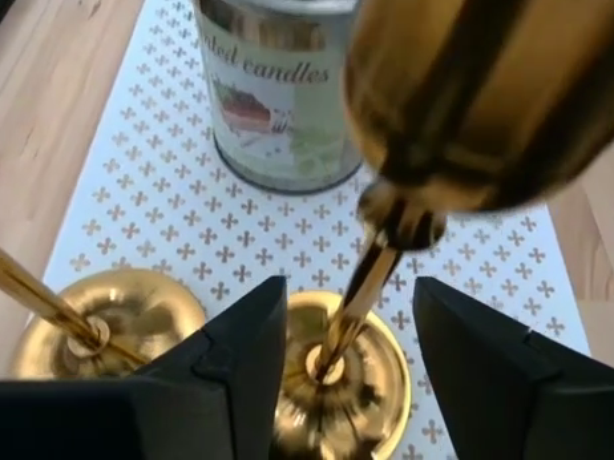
the shiny gold-brass candle stick holder at pixel x=126, y=313 from fingertips, gripper axes:
0.076 metres left, 0.024 metres down, 0.033 metres forward.
